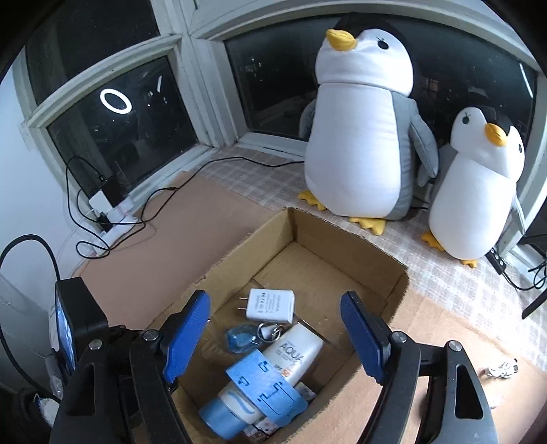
the spot at pixel (448, 246) depth value (cm) ... 21.6
the spot at pixel (364, 82) camera distance (cm) ... 16.9
sensor-to-spot at pixel (440, 235) distance (cm) ... 22.1
camera range to the spot at pixel (231, 264) (cm) ... 23.4
depth reading for the spot at pixel (355, 77) (cm) ... 16.9
